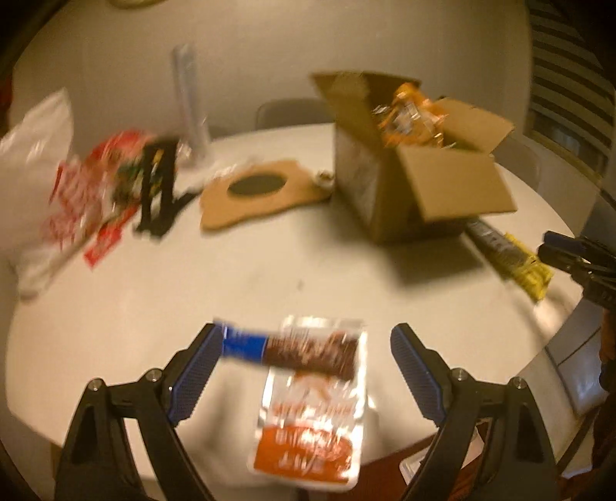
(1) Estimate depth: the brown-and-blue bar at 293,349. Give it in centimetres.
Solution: 15.5 centimetres
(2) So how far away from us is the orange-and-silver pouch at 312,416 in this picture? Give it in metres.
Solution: 0.126 metres
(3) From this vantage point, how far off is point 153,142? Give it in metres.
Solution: 0.266 metres
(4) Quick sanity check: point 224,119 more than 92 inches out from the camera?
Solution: no
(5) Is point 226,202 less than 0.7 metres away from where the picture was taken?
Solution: yes
